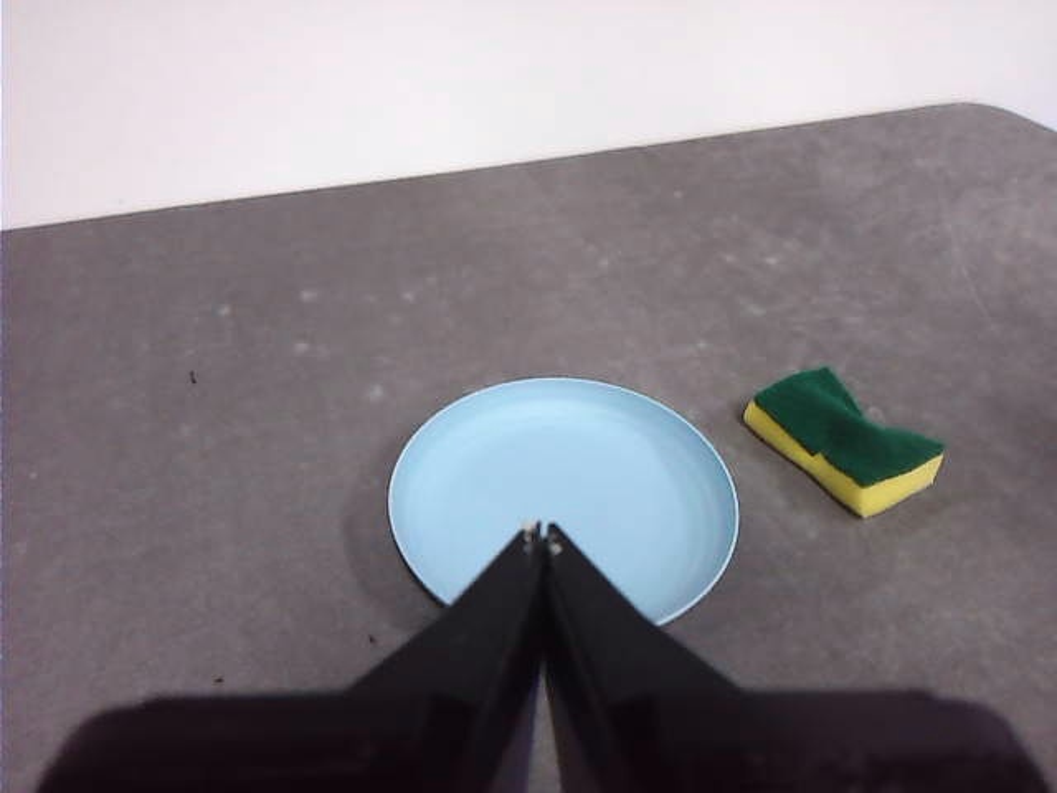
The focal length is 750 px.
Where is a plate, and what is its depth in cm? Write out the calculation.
Pixel: (585, 455)
Opposite edges: (392, 479), (737, 511)
Apparent span = √((737 − 392)² + (511 − 479)²) = 346 px
Actual span ≈ 20.3 cm
Depth = focal length × actual span ÷ apparent span = 750 × 20.3 ÷ 346 = 44.0 cm
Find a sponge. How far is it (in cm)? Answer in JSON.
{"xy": [867, 463], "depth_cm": 45.2}
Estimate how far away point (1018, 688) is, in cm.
37.6
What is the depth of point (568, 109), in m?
0.83
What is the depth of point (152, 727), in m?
0.05
